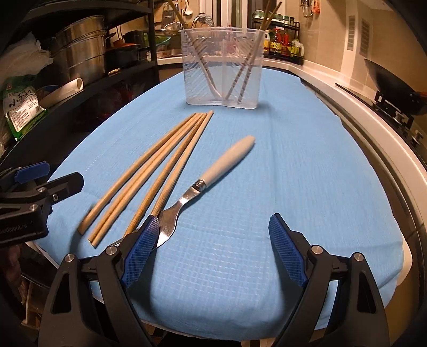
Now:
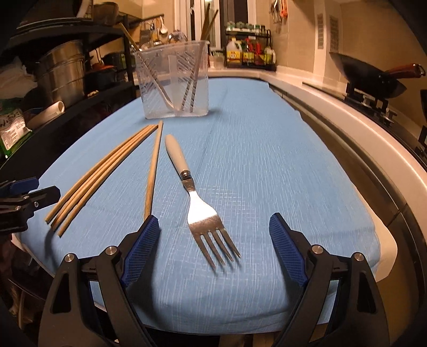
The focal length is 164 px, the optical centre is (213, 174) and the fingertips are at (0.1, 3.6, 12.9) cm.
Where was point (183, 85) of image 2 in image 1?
[233, 70]
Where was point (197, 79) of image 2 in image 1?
[251, 68]
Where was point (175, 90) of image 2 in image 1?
[224, 76]
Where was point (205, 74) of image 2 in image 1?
[259, 64]
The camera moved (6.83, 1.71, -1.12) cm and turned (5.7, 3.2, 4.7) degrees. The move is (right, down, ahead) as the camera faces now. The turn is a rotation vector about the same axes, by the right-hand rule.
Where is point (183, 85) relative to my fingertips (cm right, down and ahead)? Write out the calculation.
Match in image 1: (233, 70)
Lens distortion: too large to triangulate
Estimated depth ≈ 27.8 cm
Right of the camera ≈ -5.8 cm
Down from the camera ≈ -17.3 cm
From the fingertips = (right, down, depth) − fingertips = (-5.8, -17.3, 27.8) − (0.1, 3.6, 12.9) = (-5.9, -20.9, 14.9) cm
If I closed now, would that point be between the fingertips? no
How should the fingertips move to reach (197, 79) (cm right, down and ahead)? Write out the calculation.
Match in image 1: (251, 68)
Lens distortion: too large to triangulate
Estimated depth ≈ 27.2 cm
Right of the camera ≈ -3.0 cm
Down from the camera ≈ -18.0 cm
From the fingertips = (right, down, depth) − fingertips = (-3.0, -18.0, 27.2) − (0.1, 3.6, 12.9) = (-3.1, -21.6, 14.3) cm
If I closed now, would that point be between the fingertips? no
